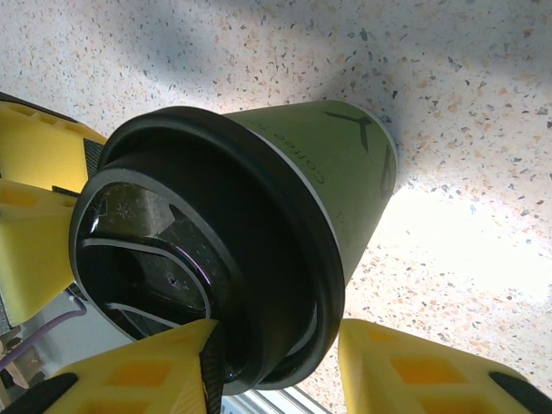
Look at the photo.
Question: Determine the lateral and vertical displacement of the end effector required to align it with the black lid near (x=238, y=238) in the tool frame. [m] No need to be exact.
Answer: 0.01 to the left, 0.03 up

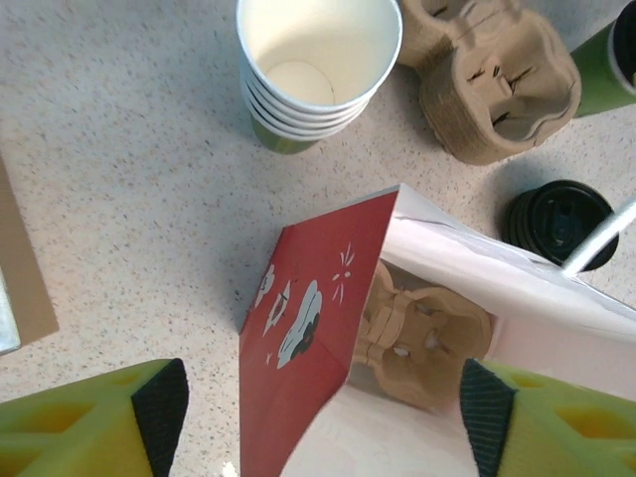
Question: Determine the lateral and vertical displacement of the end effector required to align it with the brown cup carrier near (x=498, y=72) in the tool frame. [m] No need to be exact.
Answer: 0.16 to the right, 0.05 up

